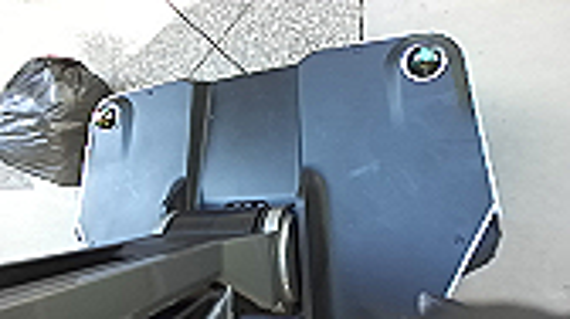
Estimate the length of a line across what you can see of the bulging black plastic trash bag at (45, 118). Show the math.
Real size ≈ 31.9 cm
Endpoints: (29, 171), (65, 58)
Size in the image = √((65 - 29)² + (171 - 58)²) = 119 px
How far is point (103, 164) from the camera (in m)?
0.558
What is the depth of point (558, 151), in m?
0.589
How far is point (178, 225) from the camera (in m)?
0.379
